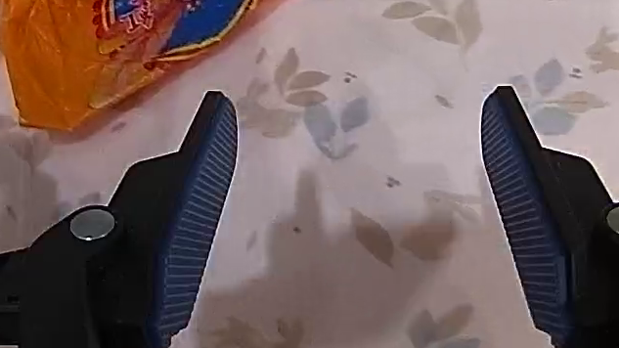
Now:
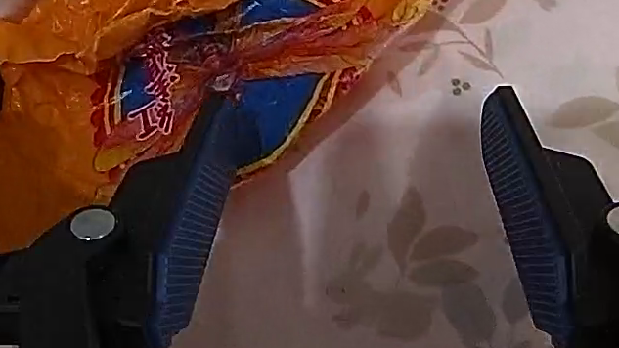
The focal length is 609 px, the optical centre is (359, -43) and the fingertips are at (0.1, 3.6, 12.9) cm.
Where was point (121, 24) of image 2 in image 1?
out of view
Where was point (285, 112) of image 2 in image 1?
[226, 11]
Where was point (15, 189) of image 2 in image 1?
[39, 67]
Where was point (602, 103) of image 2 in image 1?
[418, 6]
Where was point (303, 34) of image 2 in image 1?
out of view
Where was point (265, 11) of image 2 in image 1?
out of view
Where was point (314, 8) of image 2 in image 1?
out of view
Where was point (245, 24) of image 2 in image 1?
out of view
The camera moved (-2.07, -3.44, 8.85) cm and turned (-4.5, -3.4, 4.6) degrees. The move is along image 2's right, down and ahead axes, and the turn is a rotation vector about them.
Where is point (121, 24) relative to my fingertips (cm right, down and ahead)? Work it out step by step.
Same point in image 1: out of view, so can't triangulate
Depth by eye ≈ 14.6 cm
Right of the camera ≈ -6.1 cm
Down from the camera ≈ 1.7 cm
Offset = (right, down, depth) - fingertips = (-6.1, 1.7, 14.6) - (0.1, 3.6, 12.9) = (-6.2, -1.9, 1.7) cm
Between the fingers? no
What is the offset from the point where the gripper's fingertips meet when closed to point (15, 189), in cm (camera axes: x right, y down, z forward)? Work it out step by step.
Same point in image 1: (39, 67)
Lens distortion: too large to triangulate
Depth by eye ≈ 12.7 cm
Right of the camera ≈ -8.7 cm
Down from the camera ≈ 5.8 cm
Offset = (right, down, depth) - fingertips = (-8.7, 5.8, 12.7) - (0.1, 3.6, 12.9) = (-8.8, 2.2, -0.2) cm
Between the fingers? no
